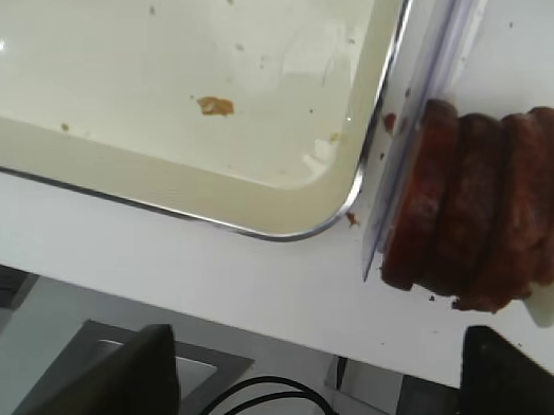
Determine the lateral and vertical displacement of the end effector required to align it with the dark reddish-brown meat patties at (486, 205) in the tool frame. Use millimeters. Right 45 mm, then up 28 mm.
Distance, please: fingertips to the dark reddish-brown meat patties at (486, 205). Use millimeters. Approx. 61 mm.
